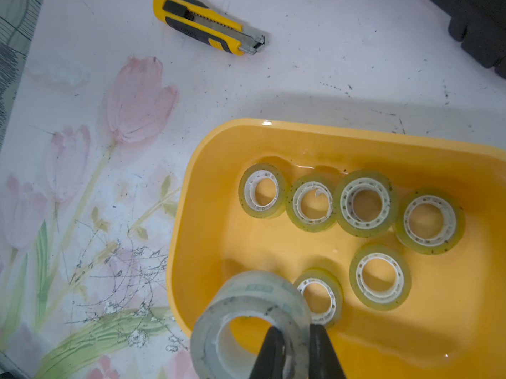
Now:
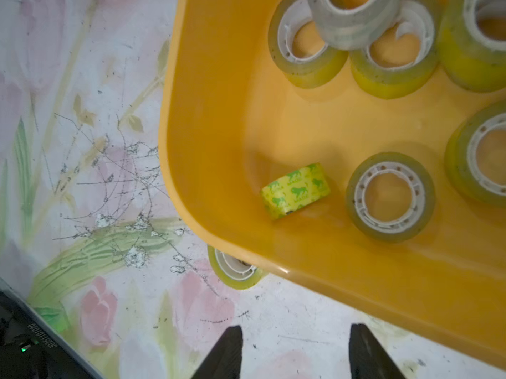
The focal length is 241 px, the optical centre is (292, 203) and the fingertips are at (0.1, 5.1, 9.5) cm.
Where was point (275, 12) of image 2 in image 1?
[242, 176]
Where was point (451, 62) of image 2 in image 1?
[342, 222]
